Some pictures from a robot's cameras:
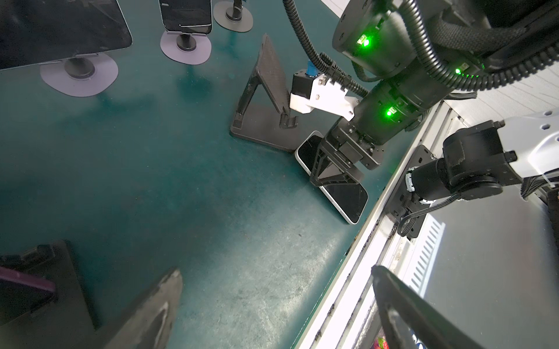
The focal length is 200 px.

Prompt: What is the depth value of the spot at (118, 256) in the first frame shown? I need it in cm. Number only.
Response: 22.4

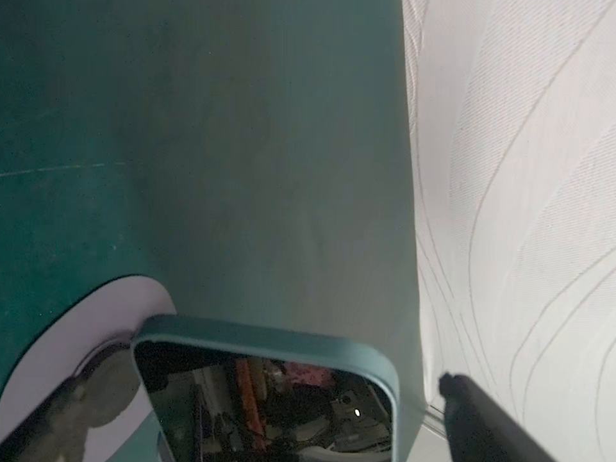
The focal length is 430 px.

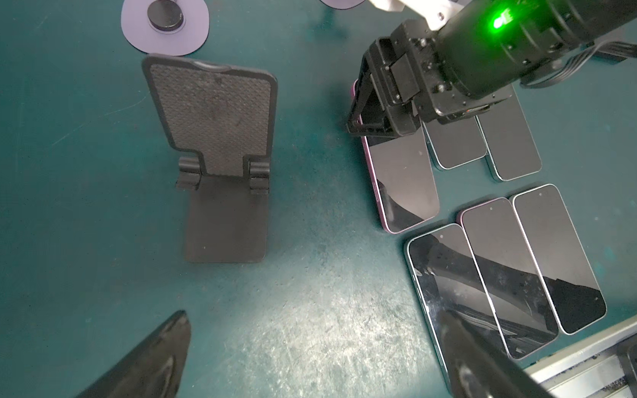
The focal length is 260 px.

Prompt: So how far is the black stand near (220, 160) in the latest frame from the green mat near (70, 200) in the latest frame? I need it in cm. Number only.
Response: 14.3

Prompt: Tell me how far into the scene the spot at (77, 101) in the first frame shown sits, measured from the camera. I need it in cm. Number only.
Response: 26.9

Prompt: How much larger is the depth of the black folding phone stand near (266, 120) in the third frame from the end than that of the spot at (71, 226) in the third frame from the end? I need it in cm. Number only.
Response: 12.1

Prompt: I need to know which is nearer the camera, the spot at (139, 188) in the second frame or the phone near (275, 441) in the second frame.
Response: phone near (275, 441) in the second frame

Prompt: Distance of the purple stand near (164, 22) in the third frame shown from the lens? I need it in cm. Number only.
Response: 24.7

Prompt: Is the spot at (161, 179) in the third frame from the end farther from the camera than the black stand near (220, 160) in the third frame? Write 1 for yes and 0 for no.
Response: 1

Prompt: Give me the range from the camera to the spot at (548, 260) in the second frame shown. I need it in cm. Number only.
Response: 47.0

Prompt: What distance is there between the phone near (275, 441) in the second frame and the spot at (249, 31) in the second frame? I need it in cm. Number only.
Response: 16.5

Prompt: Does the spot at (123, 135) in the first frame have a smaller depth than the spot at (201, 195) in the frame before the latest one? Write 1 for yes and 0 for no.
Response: 0

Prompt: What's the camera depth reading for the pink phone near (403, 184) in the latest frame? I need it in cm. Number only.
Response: 27.9

